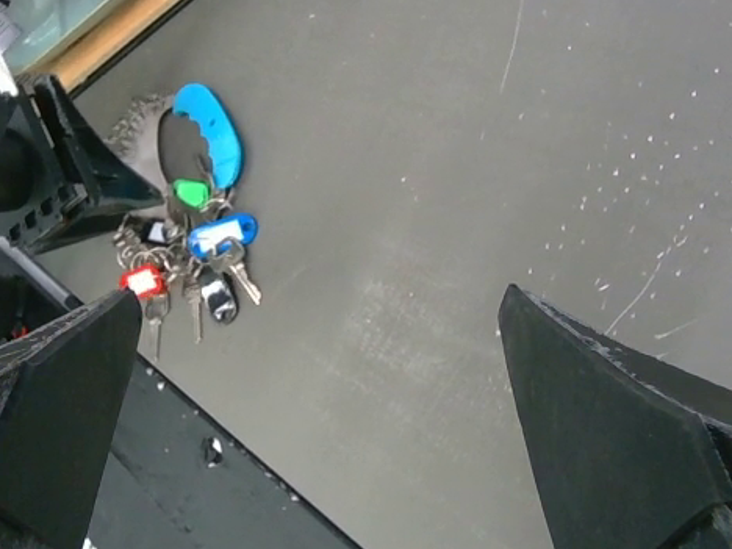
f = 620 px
Would you say the green tag is less than 43 centimetres from the gripper's fingertips?
Yes.
